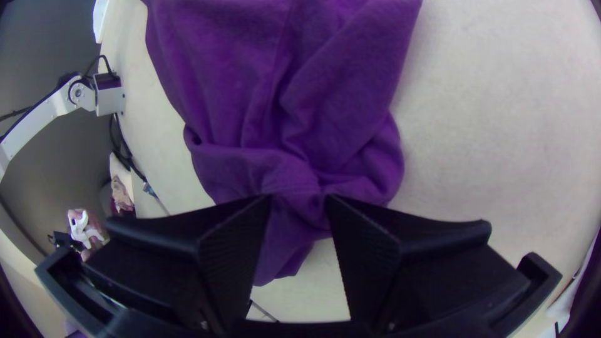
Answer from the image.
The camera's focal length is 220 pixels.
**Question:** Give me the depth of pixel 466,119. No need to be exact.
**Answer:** About 0.10 meters.

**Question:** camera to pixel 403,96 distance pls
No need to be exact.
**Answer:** About 0.11 meters.

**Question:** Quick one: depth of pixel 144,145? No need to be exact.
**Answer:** About 0.28 meters.

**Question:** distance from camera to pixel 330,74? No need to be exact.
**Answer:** About 0.11 meters.

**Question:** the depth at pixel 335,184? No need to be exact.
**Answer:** About 0.12 meters.

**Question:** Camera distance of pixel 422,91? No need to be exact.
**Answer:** About 0.11 meters.

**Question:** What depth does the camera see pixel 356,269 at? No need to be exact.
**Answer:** About 0.07 meters.

